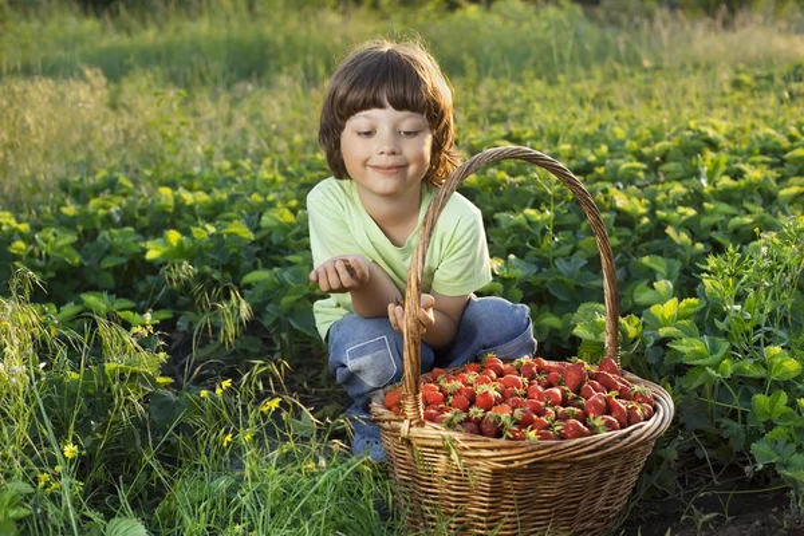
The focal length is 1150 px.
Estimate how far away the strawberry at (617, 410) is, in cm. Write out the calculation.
Endpoints: (608, 398), (627, 423)
Physical size ≈ 7.0 cm
Size in the image = √((627 - 608)² + (423 - 398)²) = 31 px
Distance = focal length · physical size / size in the image = 1150 · 7.0 / 31 = 259.7 cm
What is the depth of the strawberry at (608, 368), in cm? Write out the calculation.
Endpoints: (598, 367), (621, 373)
Physical size ≈ 5.8 cm
Size in the image = √((621 - 598)² + (373 - 367)²) = 24 px
Distance = focal length · physical size / size in the image = 1150 · 5.8 / 24 = 277.9 cm
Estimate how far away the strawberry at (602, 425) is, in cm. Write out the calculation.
Endpoints: (587, 425), (618, 422)
Physical size ≈ 6.7 cm
Size in the image = √((618 - 587)² + (425 - 422)²) = 31 px
Distance = focal length · physical size / size in the image = 1150 · 6.7 / 31 = 248.5 cm
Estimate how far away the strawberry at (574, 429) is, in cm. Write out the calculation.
Endpoints: (561, 432), (590, 432)
Physical size ≈ 6.1 cm
Size in the image = 590 - 561 = 29 px
Distance = focal length · physical size / size in the image = 1150 · 6.1 / 29 = 241.9 cm
